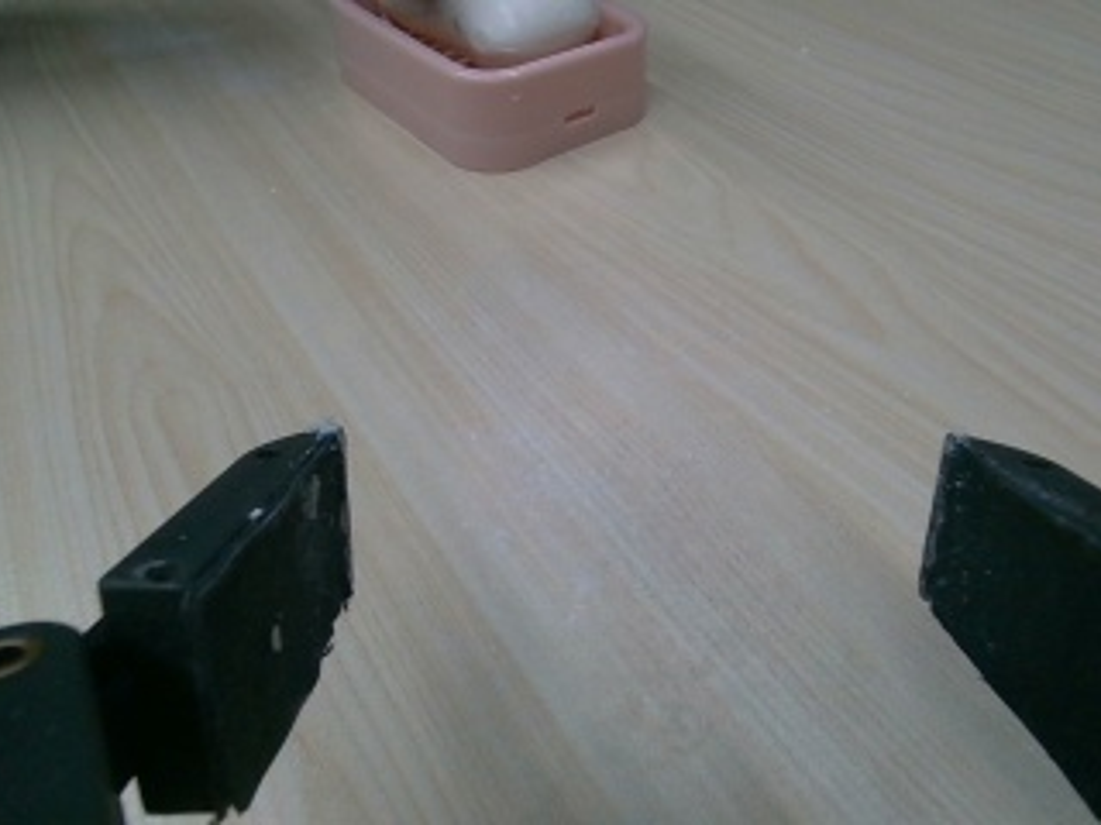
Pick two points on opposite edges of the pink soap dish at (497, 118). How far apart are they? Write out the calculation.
Real size ≈ 12.1 cm
Opposite edges: (349, 85), (645, 85)
Size in the image = 645 - 349 = 296 px
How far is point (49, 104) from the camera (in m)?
0.30
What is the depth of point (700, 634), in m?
0.15
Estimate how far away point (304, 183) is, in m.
0.26
